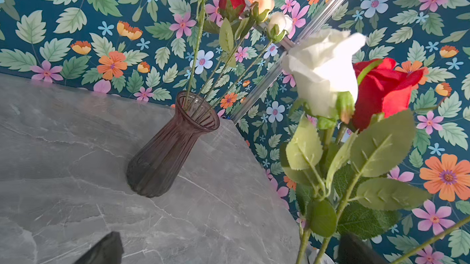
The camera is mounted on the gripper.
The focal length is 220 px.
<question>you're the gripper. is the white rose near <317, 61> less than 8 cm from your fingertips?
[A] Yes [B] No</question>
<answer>B</answer>
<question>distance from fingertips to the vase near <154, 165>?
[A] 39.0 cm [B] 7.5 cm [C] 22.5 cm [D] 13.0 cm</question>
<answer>A</answer>
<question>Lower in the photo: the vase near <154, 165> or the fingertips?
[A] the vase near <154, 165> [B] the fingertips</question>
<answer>B</answer>
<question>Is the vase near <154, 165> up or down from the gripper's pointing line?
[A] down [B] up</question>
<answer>A</answer>
